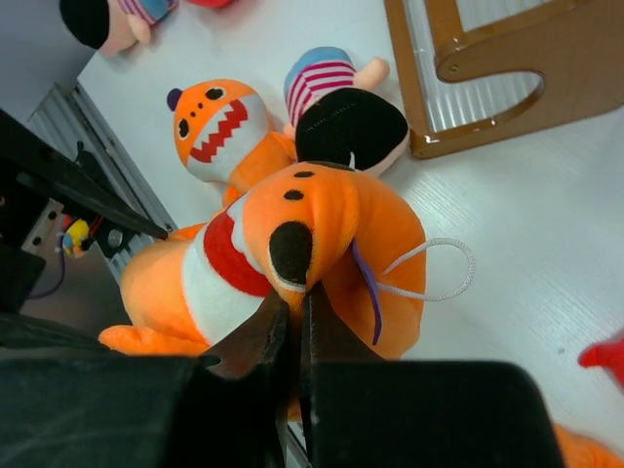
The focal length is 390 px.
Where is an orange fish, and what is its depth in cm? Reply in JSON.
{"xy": [228, 145], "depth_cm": 41.8}
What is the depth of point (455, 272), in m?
0.382
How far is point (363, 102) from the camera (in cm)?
35.2
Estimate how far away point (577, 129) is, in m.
0.356
